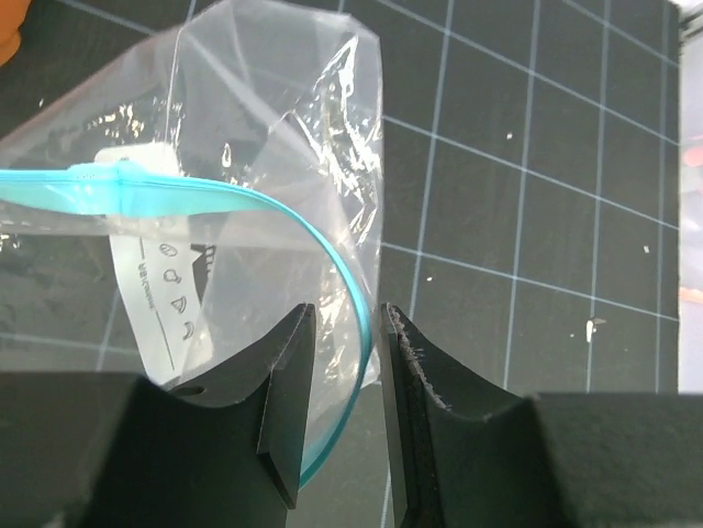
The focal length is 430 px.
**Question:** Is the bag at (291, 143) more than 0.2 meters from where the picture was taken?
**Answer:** Yes.

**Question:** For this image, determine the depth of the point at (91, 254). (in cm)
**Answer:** ~26.8 centimeters.

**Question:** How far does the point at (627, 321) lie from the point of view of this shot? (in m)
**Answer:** ~0.451 meters.

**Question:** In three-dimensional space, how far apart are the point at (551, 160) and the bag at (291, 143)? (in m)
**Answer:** ~0.273 meters.

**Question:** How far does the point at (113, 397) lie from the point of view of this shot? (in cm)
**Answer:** ~3.3 centimeters.

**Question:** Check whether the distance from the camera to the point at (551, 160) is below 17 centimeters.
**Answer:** No.

